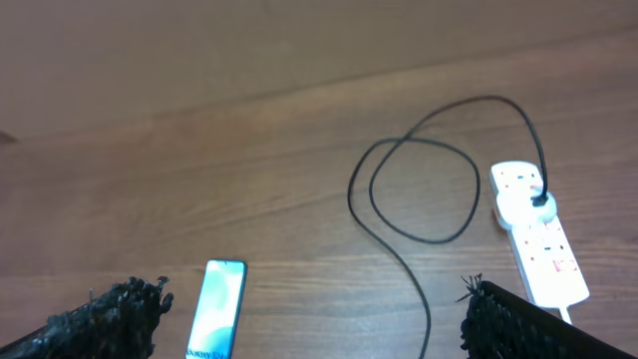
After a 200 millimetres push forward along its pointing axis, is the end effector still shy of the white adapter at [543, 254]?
Yes.

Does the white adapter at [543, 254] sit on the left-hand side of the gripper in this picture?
No.

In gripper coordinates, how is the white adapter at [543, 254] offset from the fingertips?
298 millimetres to the right; 196 millimetres down; 272 millimetres forward.

